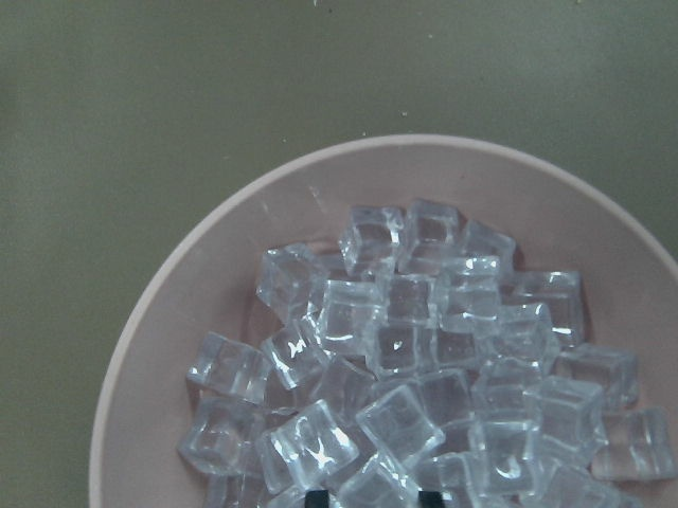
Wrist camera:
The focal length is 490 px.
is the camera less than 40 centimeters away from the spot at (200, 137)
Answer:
yes
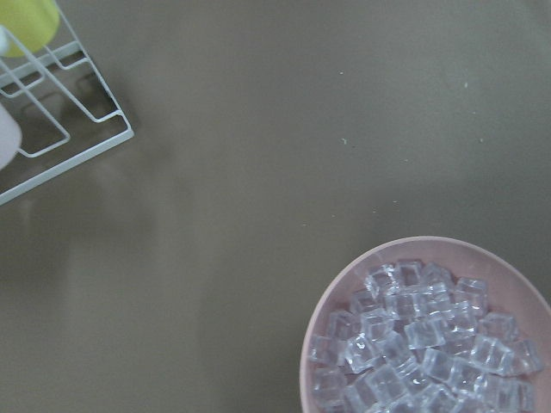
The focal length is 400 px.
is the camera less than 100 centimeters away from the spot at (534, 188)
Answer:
yes
